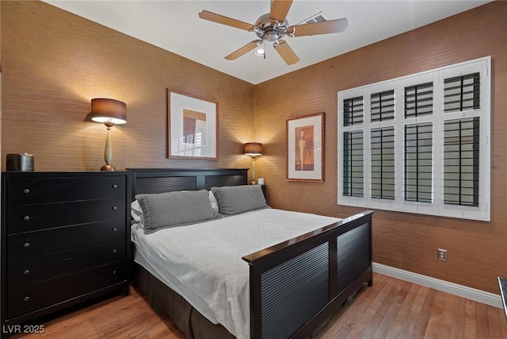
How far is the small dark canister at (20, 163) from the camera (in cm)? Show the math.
Edge pixels: (5, 162), (34, 162)
Real span ≈ 23.8 cm
Span in pixels = 34 − 5 = 29 px
Focal length ≈ 240 px
Distance from the camera = focal length × real span / span in pixels = 240 × 23.8 / 29 = 197.0 cm
